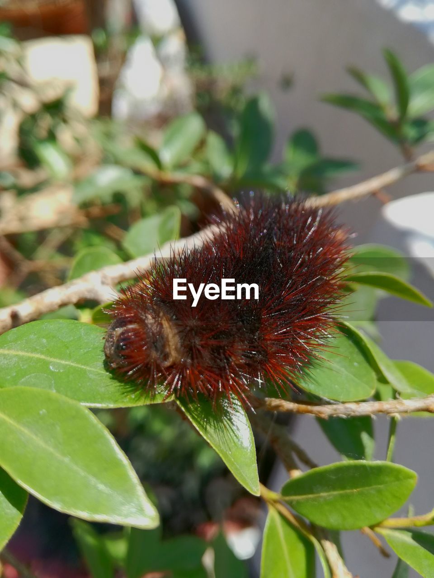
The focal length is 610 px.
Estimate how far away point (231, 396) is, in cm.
14.0
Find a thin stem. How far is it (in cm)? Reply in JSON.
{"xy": [392, 438], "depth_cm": 14.3}
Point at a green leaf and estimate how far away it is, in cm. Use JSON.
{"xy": [350, 493], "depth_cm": 13.4}
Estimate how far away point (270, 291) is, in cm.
15.1
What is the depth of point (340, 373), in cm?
14.7
